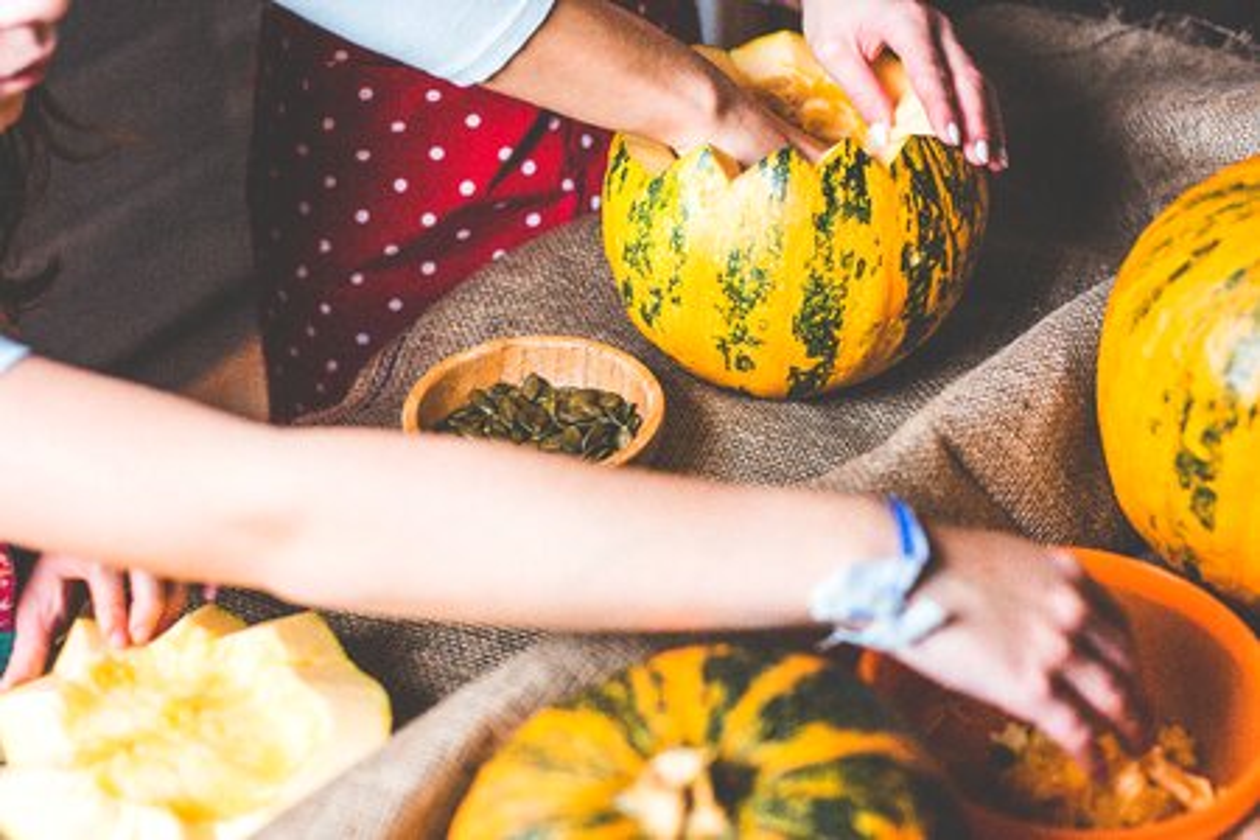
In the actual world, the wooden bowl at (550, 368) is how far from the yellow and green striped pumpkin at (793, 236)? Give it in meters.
0.17m
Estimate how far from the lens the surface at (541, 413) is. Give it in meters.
1.34m
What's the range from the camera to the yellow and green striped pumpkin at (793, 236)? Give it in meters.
1.31m
